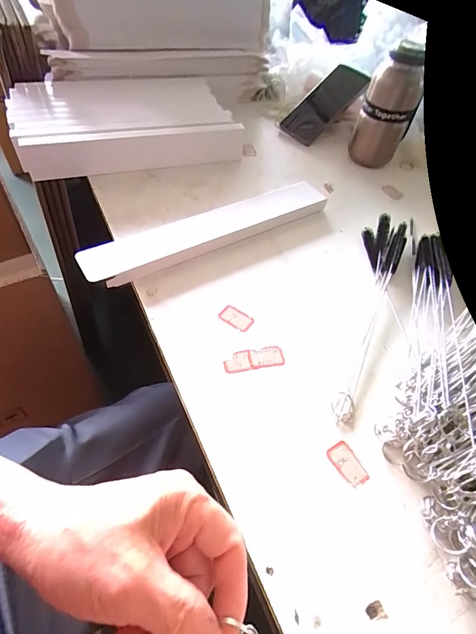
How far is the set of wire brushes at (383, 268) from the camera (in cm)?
40.4
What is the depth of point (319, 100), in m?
0.608
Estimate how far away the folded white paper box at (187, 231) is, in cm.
45.7
